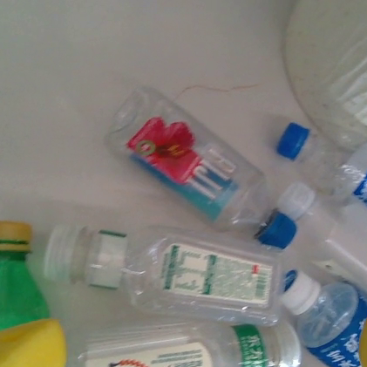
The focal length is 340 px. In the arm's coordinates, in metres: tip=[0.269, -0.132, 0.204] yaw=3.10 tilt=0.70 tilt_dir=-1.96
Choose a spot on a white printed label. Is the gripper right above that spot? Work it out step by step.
White printed label: pixel (188, 274)
Spot straight below the gripper: (153, 304)
Offset right in the picture: about 0.021 m
Offset up in the picture: about 0.018 m
Picture right, in the arm's axes = (cos(yaw), sin(yaw)) = (cos(3.10), sin(3.10)) = (-0.999, 0.042)
Picture up, in the arm's axes = (-sin(yaw), cos(yaw)) = (-0.042, -0.999)
Move = offset right * picture right + offset up * picture up = 0.021 * (-0.999, 0.042) + 0.018 * (-0.042, -0.999) = (-0.022, -0.017) m
New position = tip + move = (0.269, -0.132) + (-0.022, -0.017) = (0.247, -0.149) m
Length of the move = sqrt((-0.022)^2 + (-0.017)^2) = 0.028 m
Lined up (within 0.02 m)? 0.028 >= 0.02, so no
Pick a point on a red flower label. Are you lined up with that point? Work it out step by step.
Red flower label: pixel (186, 165)
Spot straight below the gripper: (153, 304)
Offset right in the picture: about 0.021 m
Offset up in the picture: about 0.094 m
Picture right, in the arm's axes = (cos(yaw), sin(yaw)) = (cos(3.10), sin(3.10)) = (-0.999, 0.042)
Picture up, in the arm's axes = (-sin(yaw), cos(yaw)) = (-0.042, -0.999)
Move = offset right * picture right + offset up * picture up = 0.021 * (-0.999, 0.042) + 0.094 * (-0.042, -0.999) = (-0.025, -0.093) m
New position = tip + move = (0.269, -0.132) + (-0.025, -0.093) = (0.244, -0.225) m
Length of the move = sqrt((-0.025)^2 + (-0.093)^2) = 0.096 m
Lined up (within 0.02 m)? 0.096 >= 0.02, so no
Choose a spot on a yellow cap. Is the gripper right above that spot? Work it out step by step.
Yellow cap: pixel (6, 233)
Spot straight below the gripper: (153, 304)
Offset right in the picture: about -0.094 m
Offset up in the picture: about 0.045 m
Picture right, in the arm's axes = (cos(yaw), sin(yaw)) = (cos(3.10), sin(3.10)) = (-0.999, 0.042)
Picture up, in the arm's axes = (-sin(yaw), cos(yaw)) = (-0.042, -0.999)
Move = offset right * picture right + offset up * picture up = -0.094 * (-0.999, 0.042) + 0.045 * (-0.042, -0.999) = (0.092, -0.049) m
New position = tip + move = (0.269, -0.132) + (0.092, -0.049) = (0.361, -0.181) m
Length of the move = sqrt(0.092^2 + (-0.049)^2) = 0.104 m
Lined up (within 0.02 m)? 0.104 >= 0.02, so no
